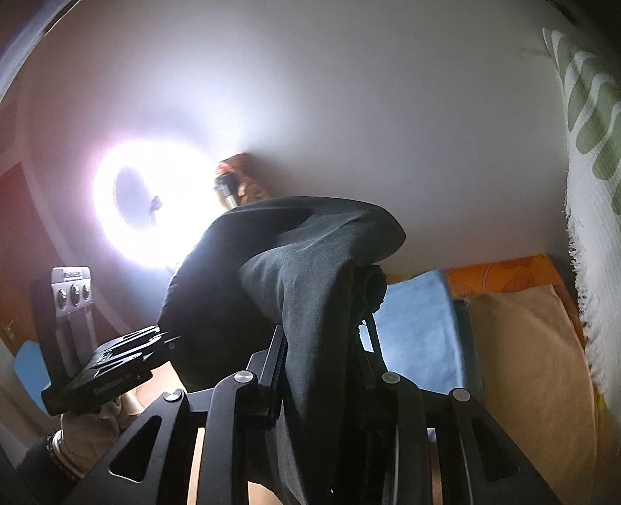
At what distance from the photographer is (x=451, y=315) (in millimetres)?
264

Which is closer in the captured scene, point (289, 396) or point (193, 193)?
point (289, 396)

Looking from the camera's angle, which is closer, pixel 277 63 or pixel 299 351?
pixel 299 351

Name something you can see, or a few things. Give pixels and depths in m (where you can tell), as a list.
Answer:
- ring light (151, 209)
- blue towel (415, 329): 0.284 m

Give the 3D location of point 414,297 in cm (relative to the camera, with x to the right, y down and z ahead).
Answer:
(14.7, 4.6, 31.6)

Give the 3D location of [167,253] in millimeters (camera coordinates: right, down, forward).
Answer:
(-324, -29, 466)

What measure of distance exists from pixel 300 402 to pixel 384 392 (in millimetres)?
30

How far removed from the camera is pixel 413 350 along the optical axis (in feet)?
0.87

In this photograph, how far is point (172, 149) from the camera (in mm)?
409

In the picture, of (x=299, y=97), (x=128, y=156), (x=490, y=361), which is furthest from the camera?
(x=128, y=156)

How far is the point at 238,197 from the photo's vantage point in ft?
1.25

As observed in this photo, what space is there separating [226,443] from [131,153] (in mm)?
649

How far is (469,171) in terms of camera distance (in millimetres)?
304

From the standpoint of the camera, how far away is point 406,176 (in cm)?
34.8

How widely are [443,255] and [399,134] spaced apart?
0.23 m

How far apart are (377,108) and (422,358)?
1.181 ft

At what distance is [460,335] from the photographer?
0.25m

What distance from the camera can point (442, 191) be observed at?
0.34 m
